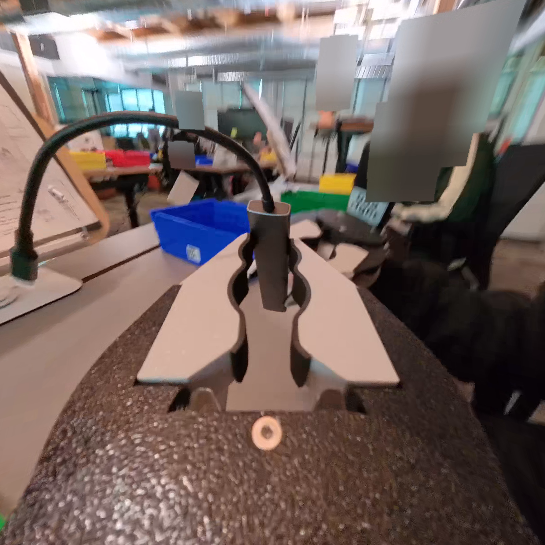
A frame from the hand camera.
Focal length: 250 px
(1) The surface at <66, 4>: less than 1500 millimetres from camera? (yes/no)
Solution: No.
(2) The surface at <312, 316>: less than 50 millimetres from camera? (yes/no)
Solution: No.
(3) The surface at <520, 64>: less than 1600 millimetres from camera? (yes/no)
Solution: No.
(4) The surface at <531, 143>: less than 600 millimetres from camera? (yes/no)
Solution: No.
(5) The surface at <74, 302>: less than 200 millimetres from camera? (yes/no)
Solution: No.
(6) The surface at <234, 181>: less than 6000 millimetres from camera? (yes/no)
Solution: Yes.
